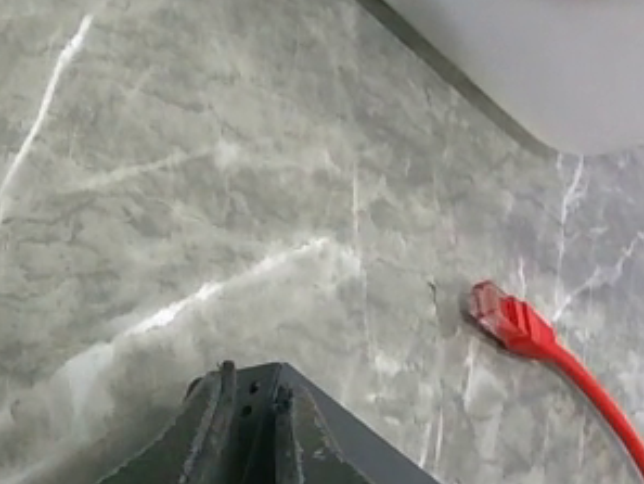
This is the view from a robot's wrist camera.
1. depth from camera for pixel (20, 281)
0.146 m
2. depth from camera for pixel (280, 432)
0.115 m
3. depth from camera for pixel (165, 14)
0.190 m
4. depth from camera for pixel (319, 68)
0.231 m
